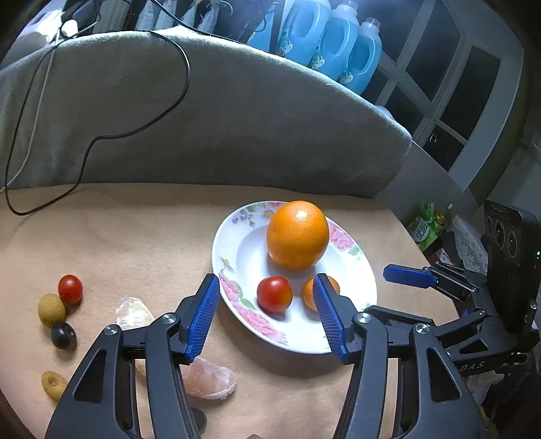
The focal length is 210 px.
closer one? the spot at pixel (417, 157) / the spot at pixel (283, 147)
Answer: the spot at pixel (283, 147)
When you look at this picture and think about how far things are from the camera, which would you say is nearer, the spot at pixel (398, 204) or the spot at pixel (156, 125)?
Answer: the spot at pixel (156, 125)
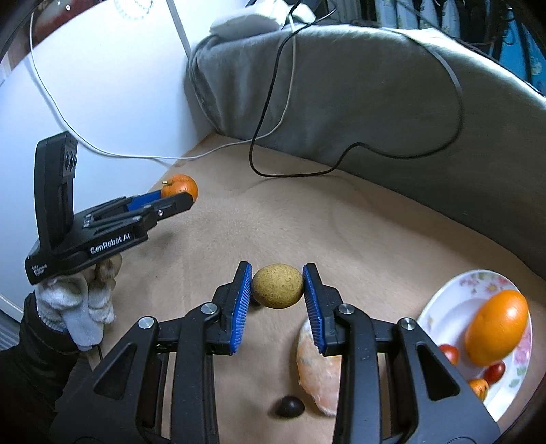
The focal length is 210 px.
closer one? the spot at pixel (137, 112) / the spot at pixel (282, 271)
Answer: the spot at pixel (282, 271)
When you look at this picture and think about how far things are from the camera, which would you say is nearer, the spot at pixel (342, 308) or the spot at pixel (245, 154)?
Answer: the spot at pixel (342, 308)
